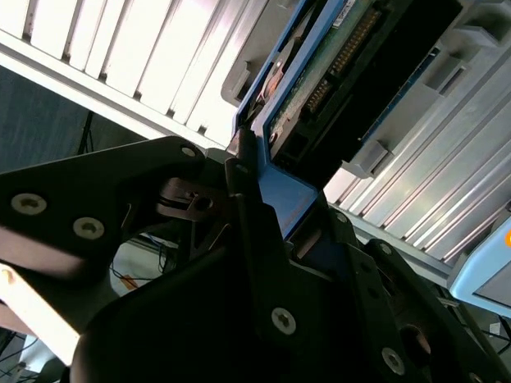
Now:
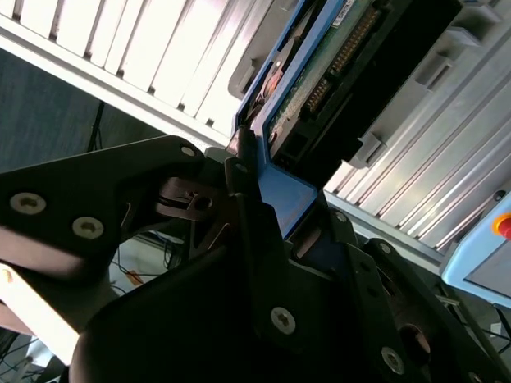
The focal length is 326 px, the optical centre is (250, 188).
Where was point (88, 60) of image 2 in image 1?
[67, 62]
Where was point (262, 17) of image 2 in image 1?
[258, 15]
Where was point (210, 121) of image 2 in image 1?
[202, 129]
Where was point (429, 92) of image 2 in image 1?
[440, 97]
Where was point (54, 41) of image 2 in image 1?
[28, 42]
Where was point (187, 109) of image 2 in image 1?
[177, 116]
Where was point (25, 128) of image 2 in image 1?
[13, 130]
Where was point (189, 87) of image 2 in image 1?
[179, 92]
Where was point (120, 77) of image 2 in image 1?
[103, 81]
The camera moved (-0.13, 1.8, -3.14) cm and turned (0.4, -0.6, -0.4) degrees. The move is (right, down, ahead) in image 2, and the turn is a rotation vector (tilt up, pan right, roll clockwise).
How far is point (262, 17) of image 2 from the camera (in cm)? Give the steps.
Same point in image 1: (258, 15)
Lens distortion: small
Corrected for the turn = (258, 15) rotated by (-0.4, 0.6, 0.4) degrees = (263, 18)
Disparity in x = 263 − 262 = 1 px, too small to triangulate
Depth by eye ≈ 35.0 cm
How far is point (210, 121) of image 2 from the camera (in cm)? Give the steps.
Same point in image 1: (202, 129)
Lens distortion: small
Corrected for the turn = (202, 129) rotated by (-0.4, 0.6, 0.4) degrees = (206, 131)
Disparity in y = 131 − 121 = 10 px
Pixels from centre = 131 − 188 = -57 px
Depth = (focal length × move down − pixels from centre × move ahead) ÷ disparity = (326 × 1.8 − (-57) × (-3.14)) ÷ 10 = (586.8 − 178.98) ÷ 10 = 407.82 ÷ 10 = 40.8 cm
